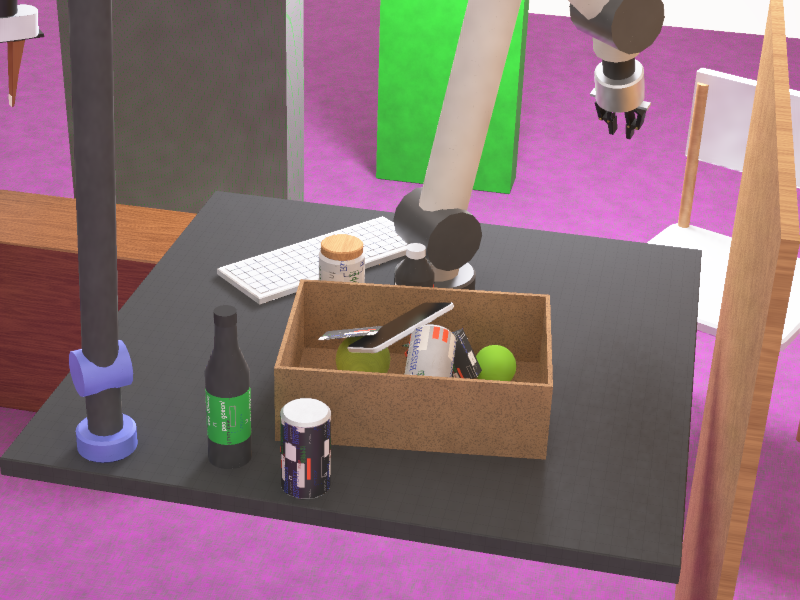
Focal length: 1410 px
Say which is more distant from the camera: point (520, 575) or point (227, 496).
point (520, 575)
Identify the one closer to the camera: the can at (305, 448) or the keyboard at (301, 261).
the can
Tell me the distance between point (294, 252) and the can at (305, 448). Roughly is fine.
0.7 metres
